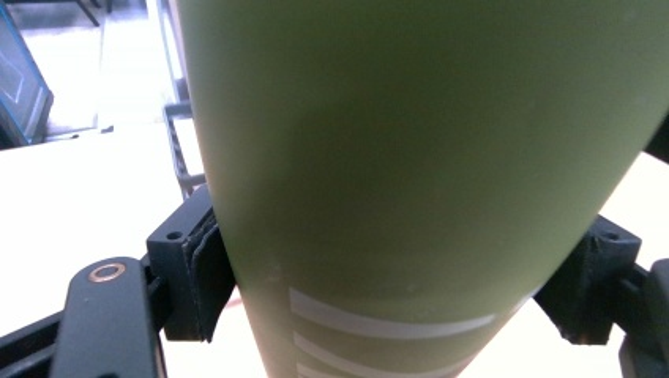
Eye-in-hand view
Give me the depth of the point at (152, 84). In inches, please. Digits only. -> 74.2
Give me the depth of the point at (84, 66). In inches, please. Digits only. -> 78.8
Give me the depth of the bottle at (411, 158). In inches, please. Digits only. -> 1.7
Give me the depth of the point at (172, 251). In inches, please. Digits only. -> 2.7
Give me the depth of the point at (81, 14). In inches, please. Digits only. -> 105.2
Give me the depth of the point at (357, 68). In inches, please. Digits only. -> 1.5
